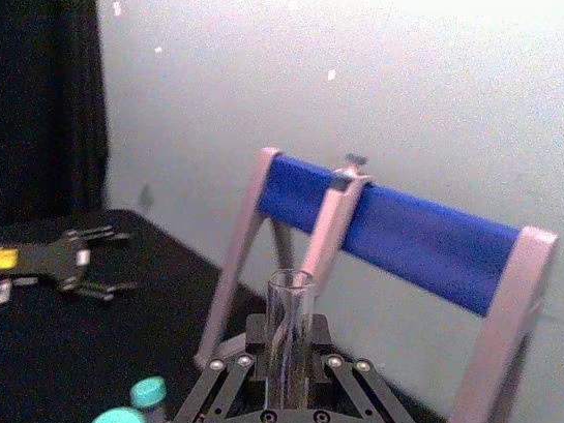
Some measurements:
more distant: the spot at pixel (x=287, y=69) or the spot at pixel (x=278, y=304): The spot at pixel (x=287, y=69).
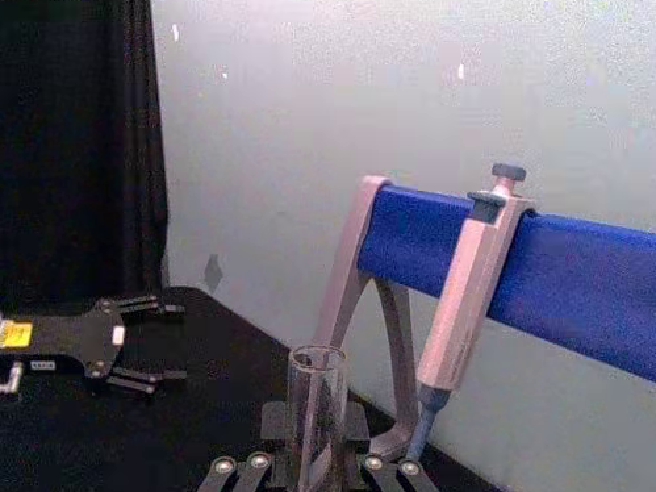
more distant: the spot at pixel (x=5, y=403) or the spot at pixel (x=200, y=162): The spot at pixel (x=200, y=162).
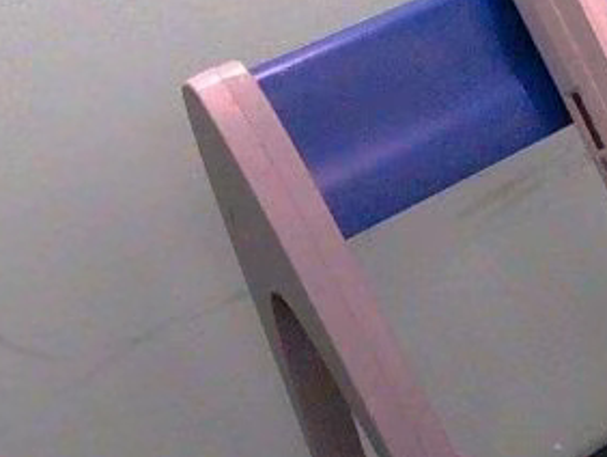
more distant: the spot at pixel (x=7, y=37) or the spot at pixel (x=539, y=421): The spot at pixel (x=539, y=421).
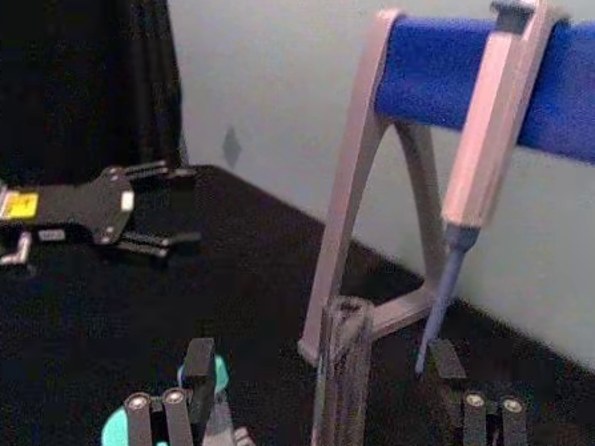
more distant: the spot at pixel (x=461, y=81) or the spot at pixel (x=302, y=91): The spot at pixel (x=302, y=91).
